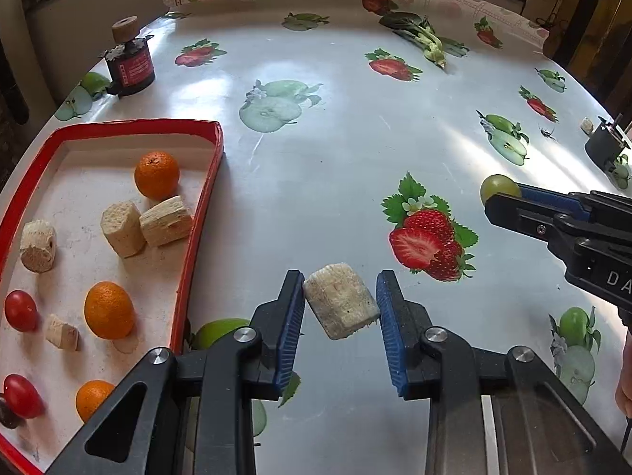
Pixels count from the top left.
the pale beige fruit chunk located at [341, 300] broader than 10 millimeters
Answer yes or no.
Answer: yes
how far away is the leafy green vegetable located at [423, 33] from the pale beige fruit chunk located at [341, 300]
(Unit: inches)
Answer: 18.4 inches
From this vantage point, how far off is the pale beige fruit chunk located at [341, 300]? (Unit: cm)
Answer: 10.3 centimeters
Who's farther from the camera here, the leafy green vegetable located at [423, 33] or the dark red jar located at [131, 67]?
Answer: the leafy green vegetable
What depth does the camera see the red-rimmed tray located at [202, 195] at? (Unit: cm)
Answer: 17.2 centimeters
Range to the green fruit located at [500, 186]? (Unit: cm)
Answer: 15.6 centimeters
